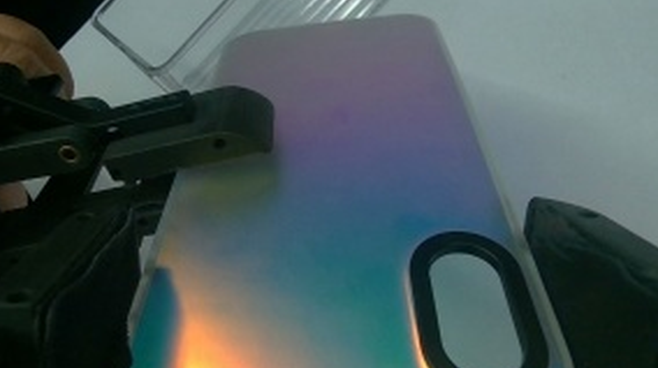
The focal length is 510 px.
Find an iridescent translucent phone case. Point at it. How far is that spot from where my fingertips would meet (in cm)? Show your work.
Where the fingertips would meet: pixel (326, 223), depth ≈ 11.2 cm
Iridescent translucent phone case: pixel (293, 355), depth ≈ 7.8 cm
Ahead = object depth - fingertip depth = 7.8 - 11.2 = -3.4 cm
Right of the fingertips ≈ -0.8 cm
Down from the fingertips ≈ 1.8 cm
Total distance = sqrt(ahead^2 + right^2 + down^2) = sqrt((-3.4)^2 + (-0.8)^2 + 1.8^2) = 3.9 cm
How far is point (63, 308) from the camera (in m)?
0.06
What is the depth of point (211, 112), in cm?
11.4
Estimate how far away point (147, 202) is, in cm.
13.1
